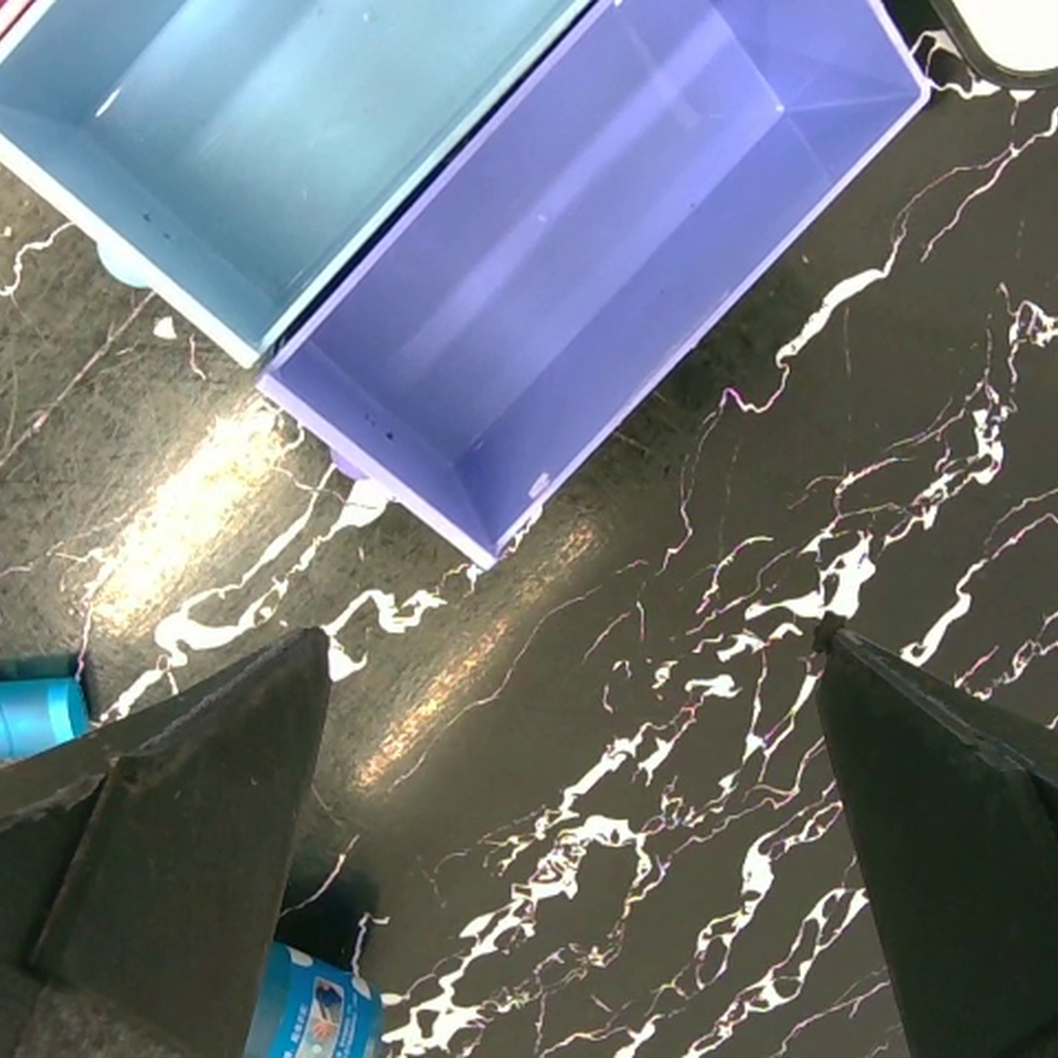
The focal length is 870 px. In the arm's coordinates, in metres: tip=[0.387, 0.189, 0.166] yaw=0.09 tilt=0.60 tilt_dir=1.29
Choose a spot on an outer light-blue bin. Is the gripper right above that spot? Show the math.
Outer light-blue bin: pixel (232, 142)
Where the gripper would land: (486, 504)
Gap right in the image ≈ -0.061 m
Gap up in the image ≈ 0.098 m
Image right, in the arm's axes = (cos(yaw), sin(yaw)) = (cos(0.09), sin(0.09)) = (0.996, 0.090)
Image up, in the arm's axes = (-sin(yaw), cos(yaw)) = (-0.090, 0.996)
Move = gap right × image right + gap up × image up = -0.061 × (0.996, 0.090) + 0.098 × (-0.090, 0.996) = (-0.070, 0.092) m
Target = tip + move = (0.387, 0.189) + (-0.070, 0.092) = (0.317, 0.281) m
Distance to move = √((-0.070)² + 0.092²) = 0.116 m
Lined up (within 0.02 m)? 0.116 ≥ 0.02, so no
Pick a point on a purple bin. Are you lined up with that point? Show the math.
Purple bin: pixel (684, 133)
Where the gripper would land: (486, 504)
Gap right in the image ≈ 0.073 m
Gap up in the image ≈ 0.102 m
Image right, in the arm's axes = (cos(yaw), sin(yaw)) = (cos(0.09), sin(0.09)) = (0.996, 0.090)
Image up, in the arm's axes = (-sin(yaw), cos(yaw)) = (-0.090, 0.996)
Move = gap right × image right + gap up × image up = 0.073 × (0.996, 0.090) + 0.102 × (-0.090, 0.996) = (0.064, 0.108) m
Target = tip + move = (0.387, 0.189) + (0.064, 0.108) = (0.451, 0.297) m
Distance to move = √(0.064² + 0.108²) = 0.126 m
Lined up (within 0.02 m)? 0.126 ≥ 0.02, so no
